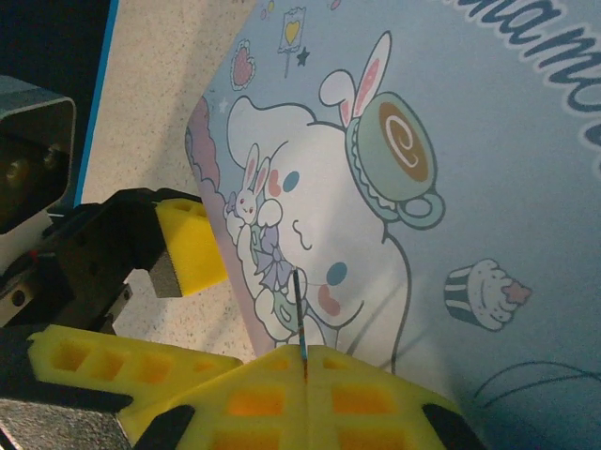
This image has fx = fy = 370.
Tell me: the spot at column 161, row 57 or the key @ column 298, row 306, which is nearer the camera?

the key @ column 298, row 306

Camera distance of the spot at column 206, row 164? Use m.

about 0.16 metres

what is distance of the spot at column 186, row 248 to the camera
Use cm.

about 20 centimetres

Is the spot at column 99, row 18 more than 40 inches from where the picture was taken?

no

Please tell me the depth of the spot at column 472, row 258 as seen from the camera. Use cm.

about 7 centimetres

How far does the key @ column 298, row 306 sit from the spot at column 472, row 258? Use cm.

about 5 centimetres

